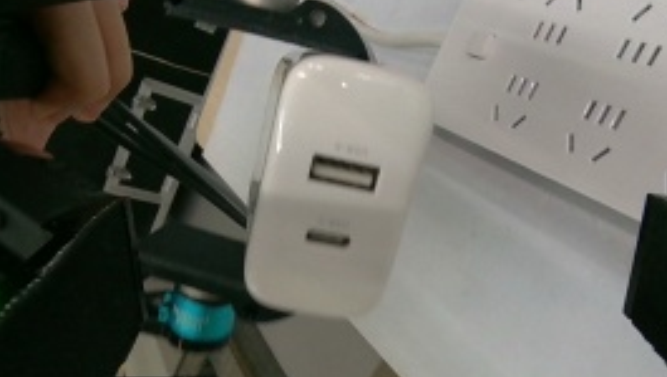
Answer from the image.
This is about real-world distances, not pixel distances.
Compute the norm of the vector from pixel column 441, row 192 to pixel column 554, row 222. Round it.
Roughly 7 cm in a straight line.
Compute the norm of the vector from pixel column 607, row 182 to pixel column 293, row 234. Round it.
Roughly 15 cm in a straight line.
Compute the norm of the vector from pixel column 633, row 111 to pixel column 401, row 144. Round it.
Roughly 15 cm in a straight line.
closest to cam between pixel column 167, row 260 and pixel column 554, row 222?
Pixel column 167, row 260 sits closer.
